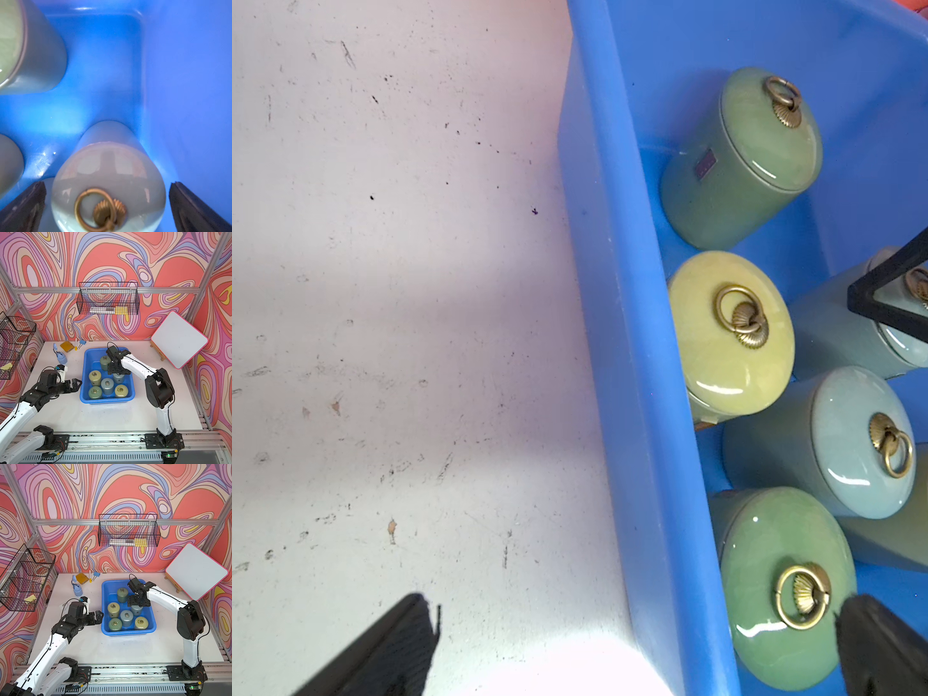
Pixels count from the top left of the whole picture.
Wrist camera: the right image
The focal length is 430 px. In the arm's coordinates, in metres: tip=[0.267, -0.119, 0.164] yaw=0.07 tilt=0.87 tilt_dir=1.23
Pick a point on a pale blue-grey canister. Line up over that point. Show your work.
Pale blue-grey canister: at (836, 331)
Spot straight below the gripper: (512, 563)
Offset right in the picture: about 0.191 m
Offset up in the picture: about 0.133 m
Picture right, in the arm's axes = (cos(yaw), sin(yaw)) = (cos(0.07), sin(0.07)) = (0.998, 0.070)
Picture up, in the arm's axes = (-sin(yaw), cos(yaw)) = (-0.070, 0.998)
Move = offset right * picture right + offset up * picture up = 0.191 * (0.998, 0.070) + 0.133 * (-0.070, 0.998) = (0.181, 0.146) m
New position = tip + move = (0.267, -0.119) + (0.181, 0.146) = (0.448, 0.027) m
Length of the move = sqrt(0.181^2 + 0.146^2) = 0.233 m
Lined up to begin with (within 0.02 m)? 0.233 >= 0.02, so no
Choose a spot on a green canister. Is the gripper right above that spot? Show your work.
Green canister: at (782, 583)
Spot straight below the gripper: (512, 563)
Offset right in the picture: about 0.100 m
Offset up in the picture: about -0.005 m
Picture right, in the arm's axes = (cos(yaw), sin(yaw)) = (cos(0.07), sin(0.07)) = (0.998, 0.070)
Picture up, in the arm's axes = (-sin(yaw), cos(yaw)) = (-0.070, 0.998)
Move = offset right * picture right + offset up * picture up = 0.100 * (0.998, 0.070) + (-0.005) * (-0.070, 0.998) = (0.100, 0.002) m
New position = tip + move = (0.267, -0.119) + (0.100, 0.002) = (0.367, -0.117) m
Length of the move = sqrt(0.100^2 + 0.002^2) = 0.100 m
Lined up (within 0.02 m)? 0.100 >= 0.02, so no
